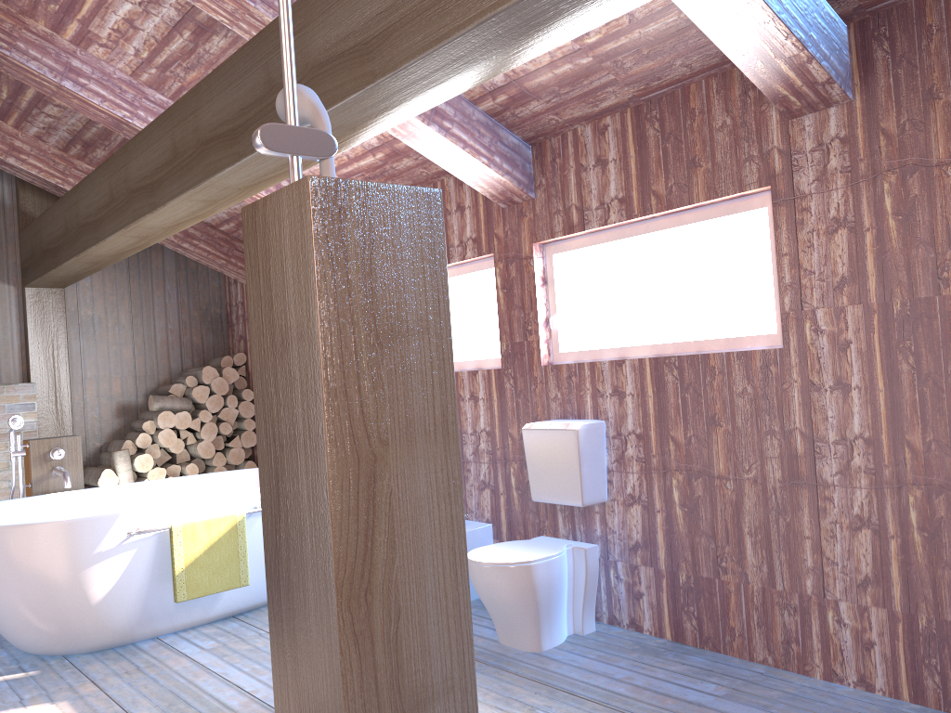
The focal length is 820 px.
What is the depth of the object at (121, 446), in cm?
604.6
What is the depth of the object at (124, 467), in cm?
584.3
